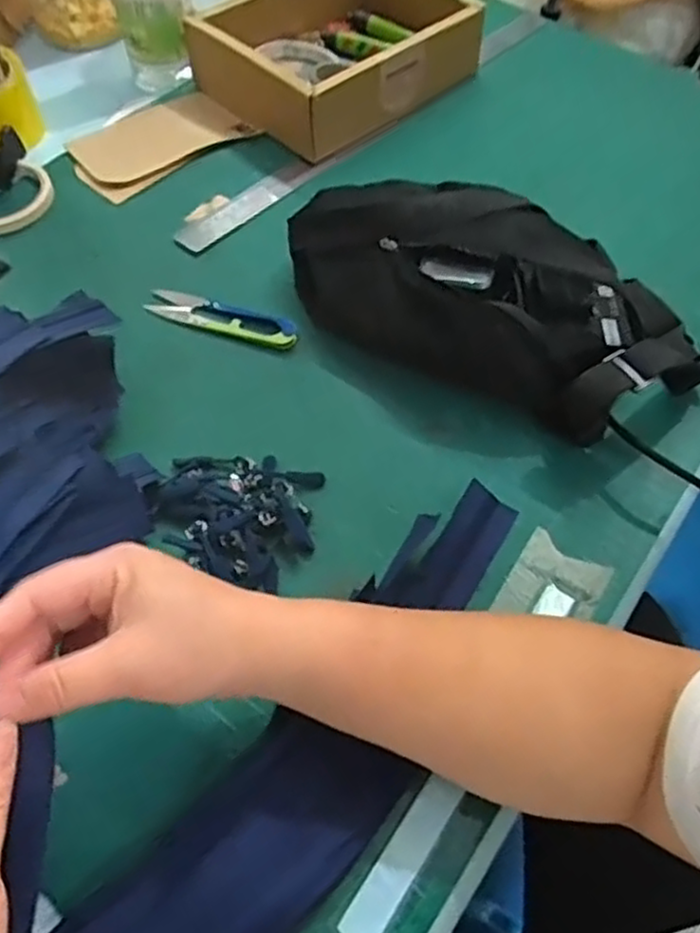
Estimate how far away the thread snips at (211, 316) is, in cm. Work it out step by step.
Edges: (146, 304), (296, 344)
True size ≈ 11.7 cm
Size in pixels = √((296 − 146)² + (344 − 304)²) = 155 px
Focal length ≈ 720 px
Depth = focal length × true size / size in pixels = 720 × 11.7 / 155 = 54.3 cm
